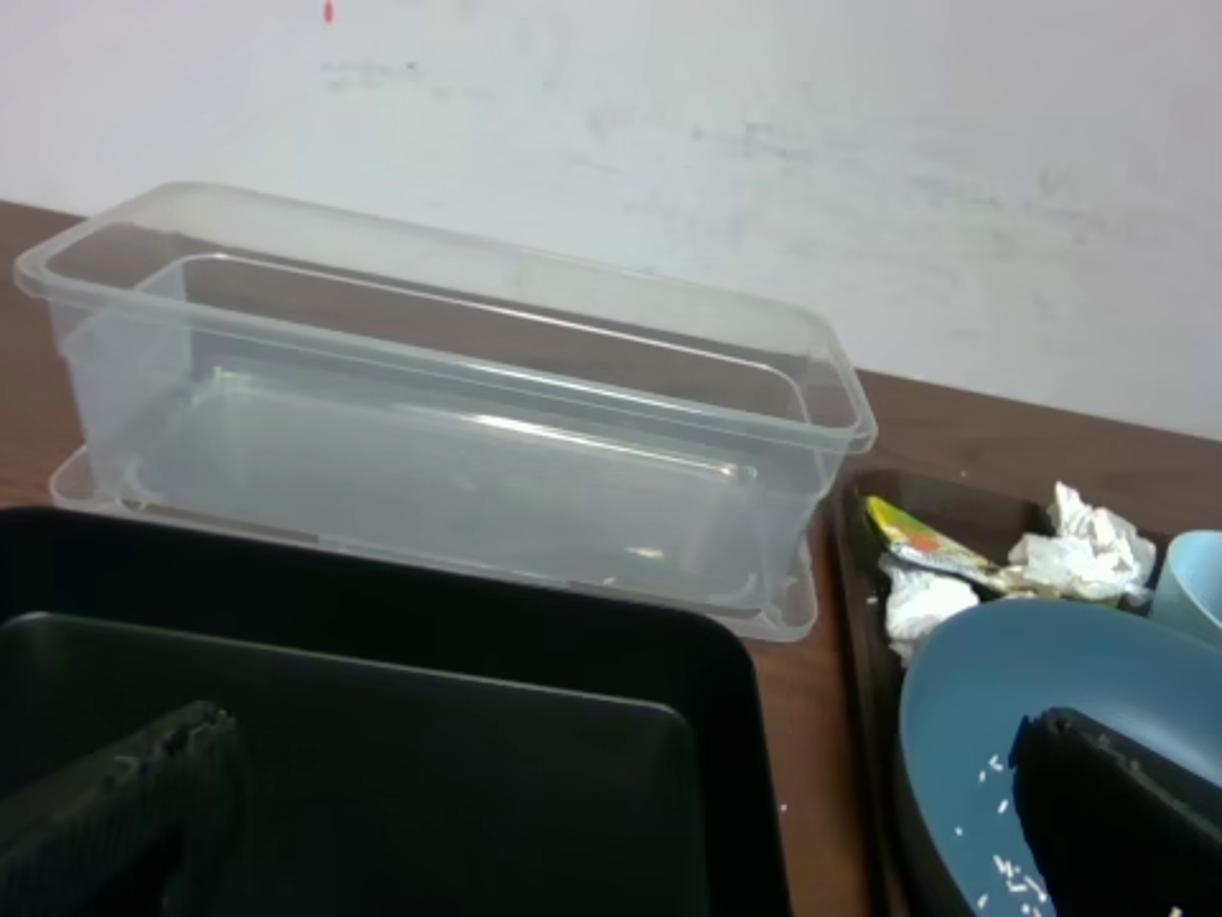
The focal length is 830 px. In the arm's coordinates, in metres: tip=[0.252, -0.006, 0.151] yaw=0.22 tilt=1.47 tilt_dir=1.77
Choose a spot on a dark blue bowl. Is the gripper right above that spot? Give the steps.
Dark blue bowl: pixel (1022, 658)
Where the gripper would land: below the image
Gap right in the image: about 0.191 m
Gap up in the image: about 0.183 m
Image right, in the arm's axes = (cos(yaw), sin(yaw)) = (cos(0.22), sin(0.22)) = (0.976, 0.218)
Image up, in the arm's axes = (-sin(yaw), cos(yaw)) = (-0.218, 0.976)
Move = gap right * image right + gap up * image up = 0.191 * (0.976, 0.218) + 0.183 * (-0.218, 0.976) = (0.147, 0.220) m
Target = tip + move = (0.252, -0.006) + (0.147, 0.220) = (0.399, 0.214) m
Distance to move = sqrt(0.147^2 + 0.220^2) = 0.265 m
Lined up (within 0.02 m)? 0.265 >= 0.02, so no
